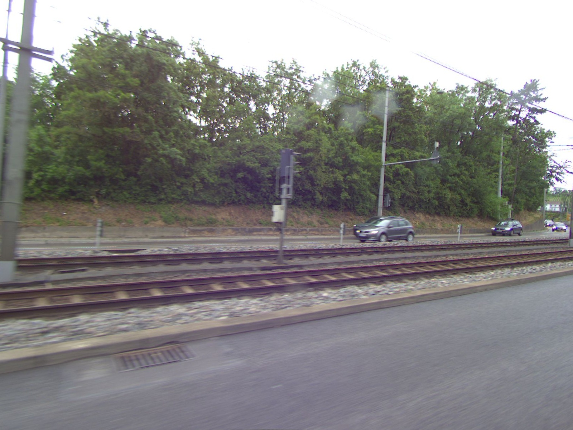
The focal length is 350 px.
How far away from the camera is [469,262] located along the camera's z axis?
13036 mm

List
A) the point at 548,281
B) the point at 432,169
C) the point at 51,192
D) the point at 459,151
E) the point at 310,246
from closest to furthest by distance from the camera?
the point at 548,281 < the point at 310,246 < the point at 51,192 < the point at 432,169 < the point at 459,151

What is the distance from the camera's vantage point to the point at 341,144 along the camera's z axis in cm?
2853

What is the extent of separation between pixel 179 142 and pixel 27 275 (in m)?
16.7

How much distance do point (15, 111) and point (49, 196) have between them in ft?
48.9

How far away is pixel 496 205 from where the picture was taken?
45346 millimetres

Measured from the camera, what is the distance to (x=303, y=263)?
1071cm

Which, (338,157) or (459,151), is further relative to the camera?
(459,151)

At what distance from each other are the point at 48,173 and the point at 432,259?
1942 centimetres

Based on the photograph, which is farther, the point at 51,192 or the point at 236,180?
the point at 236,180

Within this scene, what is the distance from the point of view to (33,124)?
89.5 ft

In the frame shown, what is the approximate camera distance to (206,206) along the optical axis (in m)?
23.5

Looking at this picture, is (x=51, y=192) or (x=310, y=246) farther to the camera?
(x=51, y=192)

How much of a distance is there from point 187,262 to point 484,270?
28.6ft

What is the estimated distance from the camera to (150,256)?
1101 centimetres

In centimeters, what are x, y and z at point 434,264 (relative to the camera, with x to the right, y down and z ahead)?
(506, 165, 1234)

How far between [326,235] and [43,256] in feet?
60.6

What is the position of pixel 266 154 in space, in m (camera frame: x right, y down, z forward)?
(-1.39, -3.89, 23.83)

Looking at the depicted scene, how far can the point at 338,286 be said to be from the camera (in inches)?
305

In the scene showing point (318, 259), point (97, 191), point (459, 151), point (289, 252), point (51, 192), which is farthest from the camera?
point (459, 151)

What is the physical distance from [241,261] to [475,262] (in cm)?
879

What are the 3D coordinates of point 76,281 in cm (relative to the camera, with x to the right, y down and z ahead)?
(-446, 136, 727)

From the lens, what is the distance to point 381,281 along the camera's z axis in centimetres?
859
